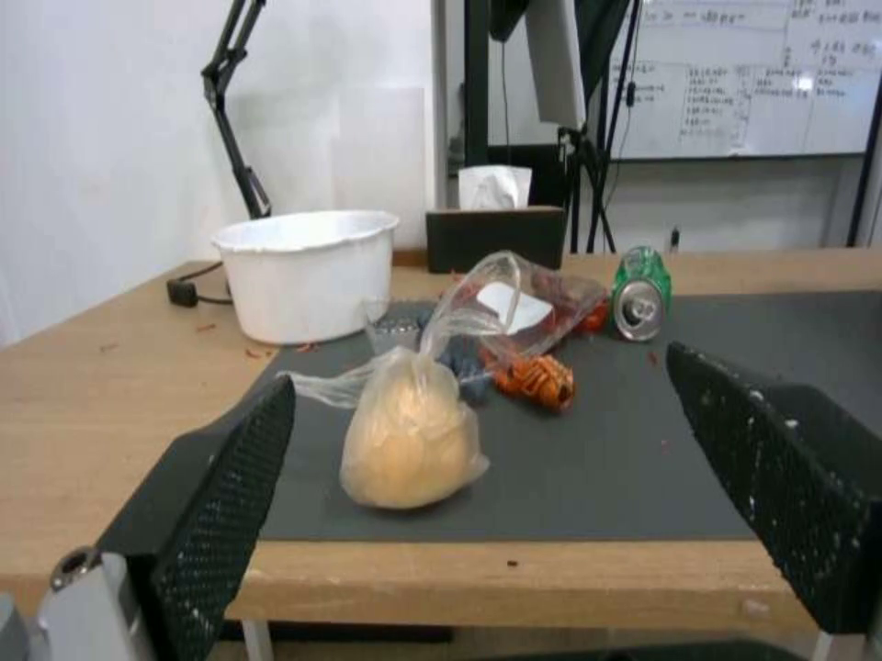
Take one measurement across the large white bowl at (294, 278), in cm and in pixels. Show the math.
True size: about 18.4 cm
Endpoints: (230, 285), (391, 268)
Apparent size = sqrt((391 - 230)^2 + (285 - 268)^2) = 162 px
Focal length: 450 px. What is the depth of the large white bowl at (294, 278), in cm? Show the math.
Depth = focal length * true size / apparent size = 450 * 18.4 / 162 = 51.1 cm
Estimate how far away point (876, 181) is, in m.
2.473
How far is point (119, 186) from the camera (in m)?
0.859
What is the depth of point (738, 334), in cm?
50.2
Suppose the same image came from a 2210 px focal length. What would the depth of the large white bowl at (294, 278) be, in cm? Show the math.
Depth = focal length * true size / apparent size = 2210 * 18.4 / 162 = 251.0 cm
